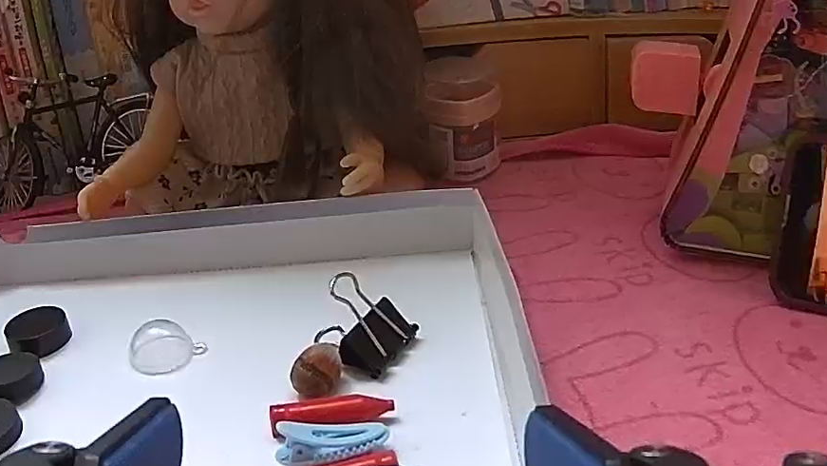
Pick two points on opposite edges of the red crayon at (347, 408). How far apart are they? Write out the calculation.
Real size ~ 4.6 cm
Edges: (270, 420), (393, 402)
Apparent size = sqrt((393 - 270)**2 + (420 - 402)**2) = 124 px
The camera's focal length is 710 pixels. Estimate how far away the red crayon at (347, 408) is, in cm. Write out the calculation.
Distance from the camera = focal length * real size / apparent size = 710 * 4.6 / 124 = 26.3 cm
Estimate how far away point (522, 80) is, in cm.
47.9
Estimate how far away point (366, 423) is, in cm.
25.7
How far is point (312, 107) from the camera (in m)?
0.39
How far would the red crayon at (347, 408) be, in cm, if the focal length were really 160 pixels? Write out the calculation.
Distance from the camera = focal length * real size / apparent size = 160 * 4.6 / 124 = 5.9 cm
